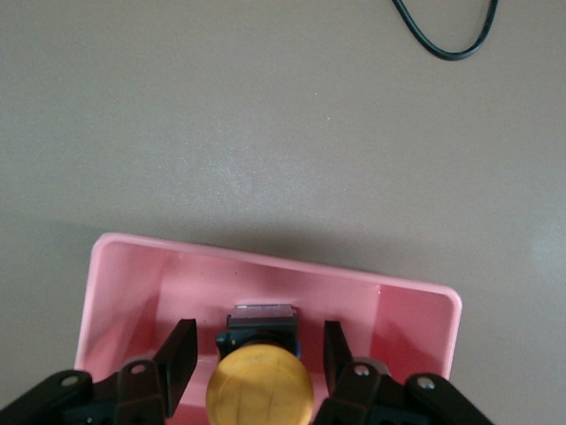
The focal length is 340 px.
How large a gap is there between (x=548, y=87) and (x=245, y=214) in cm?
20.4

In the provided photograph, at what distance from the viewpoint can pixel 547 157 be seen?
211 mm

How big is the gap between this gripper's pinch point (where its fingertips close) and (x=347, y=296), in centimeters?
6.1

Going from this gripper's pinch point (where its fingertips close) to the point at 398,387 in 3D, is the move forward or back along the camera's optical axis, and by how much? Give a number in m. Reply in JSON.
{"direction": "back", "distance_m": 0.053}

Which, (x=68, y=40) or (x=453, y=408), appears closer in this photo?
(x=453, y=408)

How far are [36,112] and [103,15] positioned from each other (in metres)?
0.067

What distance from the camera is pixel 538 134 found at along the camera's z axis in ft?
0.693

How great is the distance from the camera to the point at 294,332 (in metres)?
0.160

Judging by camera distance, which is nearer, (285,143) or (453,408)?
(453,408)

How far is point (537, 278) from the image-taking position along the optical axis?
21.1 cm

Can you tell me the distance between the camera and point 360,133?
0.670 ft

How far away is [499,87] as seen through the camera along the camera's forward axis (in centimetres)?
21.0

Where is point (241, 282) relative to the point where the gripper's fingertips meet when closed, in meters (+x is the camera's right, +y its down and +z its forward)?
(-0.014, -0.020, 0.034)

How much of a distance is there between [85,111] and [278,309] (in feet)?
0.516

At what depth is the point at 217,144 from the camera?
0.653 feet

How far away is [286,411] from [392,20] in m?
0.215

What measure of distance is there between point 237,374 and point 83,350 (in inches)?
2.32

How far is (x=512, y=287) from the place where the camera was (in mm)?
210

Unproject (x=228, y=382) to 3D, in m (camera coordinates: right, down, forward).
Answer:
(-0.020, 0.058, 0.118)

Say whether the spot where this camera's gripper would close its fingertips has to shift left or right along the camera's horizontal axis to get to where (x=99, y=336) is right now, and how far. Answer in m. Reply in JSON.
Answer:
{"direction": "left", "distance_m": 0.063}

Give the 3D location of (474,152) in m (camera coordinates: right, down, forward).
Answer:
(0.116, -0.038, 0.209)

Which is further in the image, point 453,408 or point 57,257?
point 57,257

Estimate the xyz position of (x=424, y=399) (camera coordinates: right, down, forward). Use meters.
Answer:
(0.040, 0.054, 0.098)

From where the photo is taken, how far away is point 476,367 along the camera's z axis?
208 millimetres

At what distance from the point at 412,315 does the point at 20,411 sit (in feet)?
0.494
